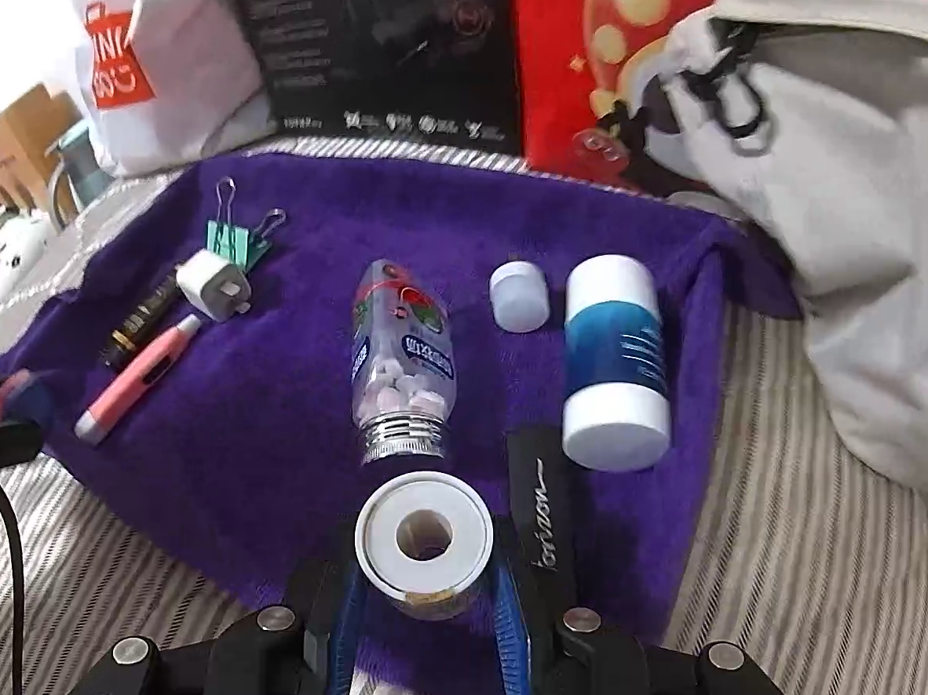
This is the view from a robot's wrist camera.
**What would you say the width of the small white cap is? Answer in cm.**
2.4 cm

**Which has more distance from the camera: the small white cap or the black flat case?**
the small white cap

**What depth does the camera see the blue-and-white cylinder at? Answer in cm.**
14.6 cm

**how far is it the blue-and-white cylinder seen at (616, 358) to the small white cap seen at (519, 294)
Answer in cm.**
5.5 cm

